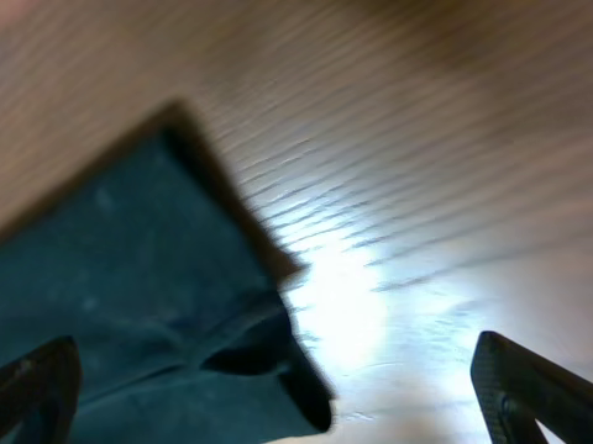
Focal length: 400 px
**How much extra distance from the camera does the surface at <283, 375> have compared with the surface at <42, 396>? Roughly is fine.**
12 centimetres

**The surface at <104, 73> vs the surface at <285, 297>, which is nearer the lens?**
the surface at <104, 73>

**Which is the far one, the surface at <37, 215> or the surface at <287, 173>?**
the surface at <37, 215>

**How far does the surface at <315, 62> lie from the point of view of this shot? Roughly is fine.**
14 centimetres

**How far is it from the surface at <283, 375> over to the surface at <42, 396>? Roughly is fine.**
14 centimetres

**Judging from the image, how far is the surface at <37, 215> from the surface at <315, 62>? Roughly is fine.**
15 centimetres

